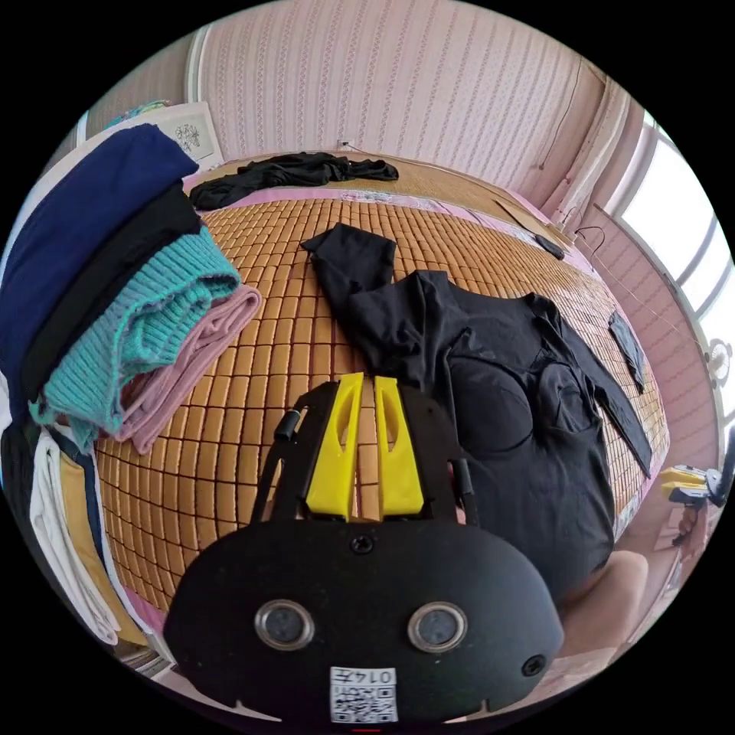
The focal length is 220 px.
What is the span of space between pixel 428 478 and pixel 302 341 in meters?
0.206

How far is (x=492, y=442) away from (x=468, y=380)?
0.074 m

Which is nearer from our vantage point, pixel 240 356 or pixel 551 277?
pixel 240 356

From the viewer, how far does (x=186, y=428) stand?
0.172m

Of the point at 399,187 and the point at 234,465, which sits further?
the point at 399,187

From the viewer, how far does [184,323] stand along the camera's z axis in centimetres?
13.4

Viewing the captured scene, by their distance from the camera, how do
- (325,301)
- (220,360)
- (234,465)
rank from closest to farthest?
(234,465) → (220,360) → (325,301)

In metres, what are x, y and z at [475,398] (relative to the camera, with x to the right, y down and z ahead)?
(0.115, 0.025, 0.219)

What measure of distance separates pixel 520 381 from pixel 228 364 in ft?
1.166

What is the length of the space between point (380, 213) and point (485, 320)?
352mm

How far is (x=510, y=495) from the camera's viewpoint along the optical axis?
18.5 cm

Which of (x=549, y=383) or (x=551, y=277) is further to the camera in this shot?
(x=551, y=277)

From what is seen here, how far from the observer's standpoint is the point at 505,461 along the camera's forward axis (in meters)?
0.199

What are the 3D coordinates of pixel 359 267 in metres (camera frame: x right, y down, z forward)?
(-0.015, -0.161, 0.301)

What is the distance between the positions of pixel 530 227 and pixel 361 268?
90.4 cm

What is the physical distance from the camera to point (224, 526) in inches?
5.66

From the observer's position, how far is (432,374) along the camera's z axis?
227mm

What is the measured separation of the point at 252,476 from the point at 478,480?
0.220m

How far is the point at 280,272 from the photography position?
0.922ft

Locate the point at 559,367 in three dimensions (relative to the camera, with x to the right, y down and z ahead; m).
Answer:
(0.298, -0.013, 0.263)

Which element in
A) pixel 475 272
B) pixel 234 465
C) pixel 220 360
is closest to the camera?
pixel 234 465

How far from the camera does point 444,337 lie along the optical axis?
0.258 meters

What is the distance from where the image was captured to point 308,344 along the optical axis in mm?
234
